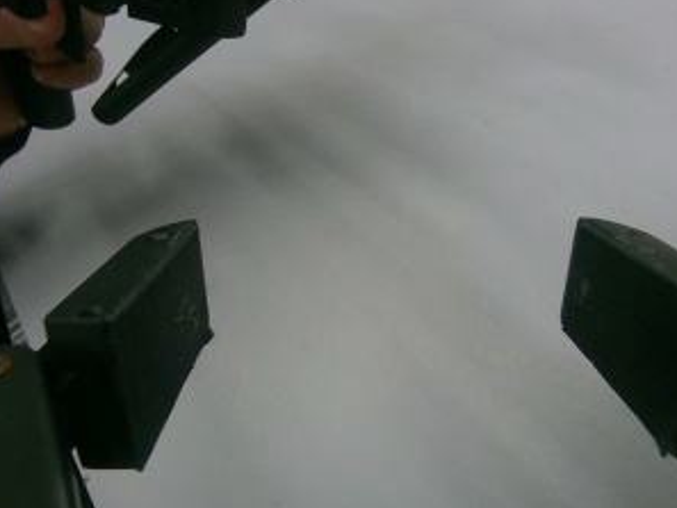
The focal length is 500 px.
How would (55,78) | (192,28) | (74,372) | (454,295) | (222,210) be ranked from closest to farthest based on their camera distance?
(74,372) < (192,28) < (454,295) < (55,78) < (222,210)

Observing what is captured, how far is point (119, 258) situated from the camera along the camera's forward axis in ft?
0.287

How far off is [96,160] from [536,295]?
0.296 m

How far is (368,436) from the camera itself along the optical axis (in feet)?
0.582

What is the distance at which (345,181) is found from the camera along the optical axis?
0.839 feet

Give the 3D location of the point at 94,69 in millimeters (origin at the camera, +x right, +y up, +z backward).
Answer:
(-113, 86, -232)

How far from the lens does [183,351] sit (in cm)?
9.1

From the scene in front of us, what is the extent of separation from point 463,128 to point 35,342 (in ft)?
0.805

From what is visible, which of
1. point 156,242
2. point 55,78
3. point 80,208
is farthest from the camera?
point 80,208

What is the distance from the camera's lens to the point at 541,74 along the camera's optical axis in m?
0.258

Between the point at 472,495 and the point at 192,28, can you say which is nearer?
the point at 472,495

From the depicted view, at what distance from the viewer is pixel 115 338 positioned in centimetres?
6.9

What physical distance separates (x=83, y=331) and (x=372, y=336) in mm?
142

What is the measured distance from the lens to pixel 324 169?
0.266 m

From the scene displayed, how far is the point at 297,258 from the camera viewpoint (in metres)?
0.236

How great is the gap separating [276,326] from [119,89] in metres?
0.119

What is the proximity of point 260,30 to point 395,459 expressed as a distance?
328 millimetres

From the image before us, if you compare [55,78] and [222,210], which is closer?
[55,78]

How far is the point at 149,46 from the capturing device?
0.655ft

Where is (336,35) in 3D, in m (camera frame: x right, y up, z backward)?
(-0.001, 0.150, -0.341)

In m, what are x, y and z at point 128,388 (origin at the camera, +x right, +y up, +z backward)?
(-0.030, -0.020, -0.072)

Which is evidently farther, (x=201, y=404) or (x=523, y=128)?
(x=523, y=128)

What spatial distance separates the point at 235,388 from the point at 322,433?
0.044 m
